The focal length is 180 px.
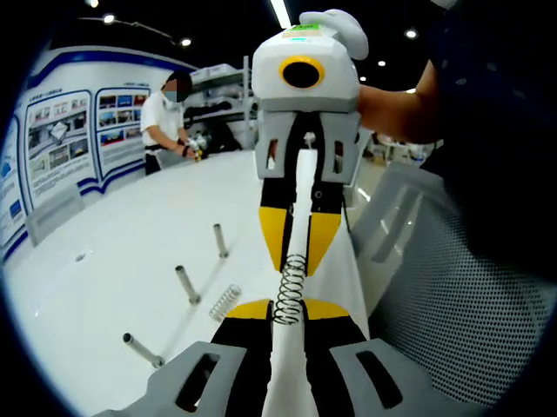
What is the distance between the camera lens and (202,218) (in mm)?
416

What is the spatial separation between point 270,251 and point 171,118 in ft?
5.194

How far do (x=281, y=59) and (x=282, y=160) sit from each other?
7.3 centimetres

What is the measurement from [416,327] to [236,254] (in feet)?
0.911

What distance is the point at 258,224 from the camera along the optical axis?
38.6 cm

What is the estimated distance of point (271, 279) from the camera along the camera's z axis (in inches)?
9.63

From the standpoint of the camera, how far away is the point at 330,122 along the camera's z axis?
0.415ft

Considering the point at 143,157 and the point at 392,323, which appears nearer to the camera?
the point at 392,323

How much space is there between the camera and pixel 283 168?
0.131 metres

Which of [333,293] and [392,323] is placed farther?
[333,293]

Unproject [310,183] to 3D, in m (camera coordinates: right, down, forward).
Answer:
(0.095, -0.104, 0.639)

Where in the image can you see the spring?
[291,287]

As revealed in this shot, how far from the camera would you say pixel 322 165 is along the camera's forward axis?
127mm

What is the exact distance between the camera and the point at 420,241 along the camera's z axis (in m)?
0.183

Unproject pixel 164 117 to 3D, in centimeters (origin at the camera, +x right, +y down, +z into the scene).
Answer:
(-93.6, -75.3, 108.4)

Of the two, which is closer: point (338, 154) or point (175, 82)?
point (338, 154)

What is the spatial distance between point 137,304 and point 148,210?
1.278 ft

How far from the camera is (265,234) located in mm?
130
